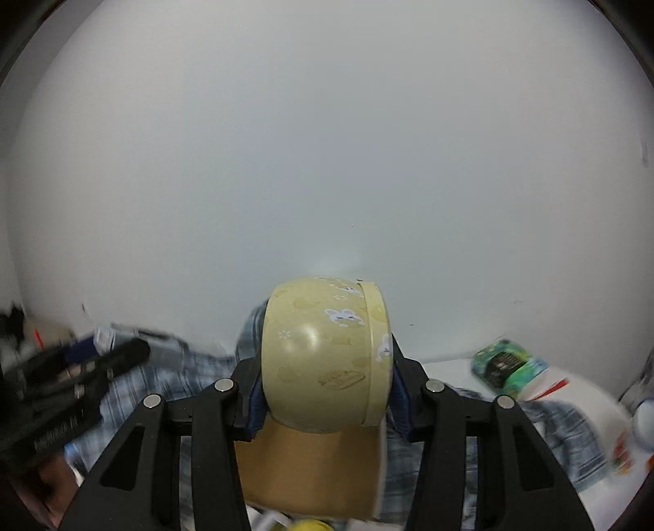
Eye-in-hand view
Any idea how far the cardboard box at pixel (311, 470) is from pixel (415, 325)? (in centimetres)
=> 32.6 cm
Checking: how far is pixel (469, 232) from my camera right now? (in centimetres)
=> 39.3 cm
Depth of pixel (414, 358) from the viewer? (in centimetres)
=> 49.0 cm
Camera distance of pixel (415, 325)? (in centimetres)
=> 46.6 cm
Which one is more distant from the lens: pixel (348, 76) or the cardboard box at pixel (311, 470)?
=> Pixel (348, 76)
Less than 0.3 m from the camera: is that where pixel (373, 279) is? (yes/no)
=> No
